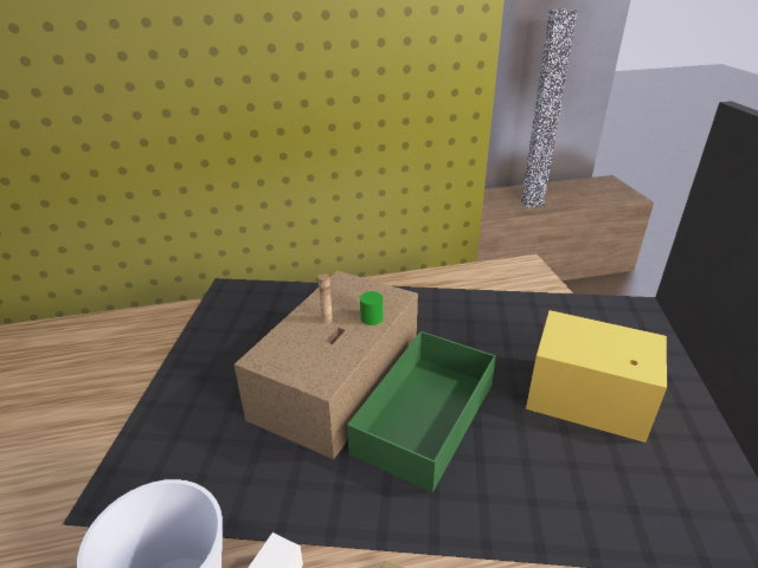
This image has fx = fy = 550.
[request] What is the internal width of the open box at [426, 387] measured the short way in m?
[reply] 0.084
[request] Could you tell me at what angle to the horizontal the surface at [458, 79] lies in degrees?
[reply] 90
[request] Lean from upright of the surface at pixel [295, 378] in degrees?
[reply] 90
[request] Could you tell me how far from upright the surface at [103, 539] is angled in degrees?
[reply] 10
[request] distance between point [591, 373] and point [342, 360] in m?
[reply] 0.232
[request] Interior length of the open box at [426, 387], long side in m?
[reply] 0.151
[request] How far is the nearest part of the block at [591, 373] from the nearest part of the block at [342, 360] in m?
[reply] 0.138
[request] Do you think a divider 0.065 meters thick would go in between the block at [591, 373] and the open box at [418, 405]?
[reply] Nope.
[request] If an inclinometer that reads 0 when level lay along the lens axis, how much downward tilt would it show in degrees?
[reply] 34
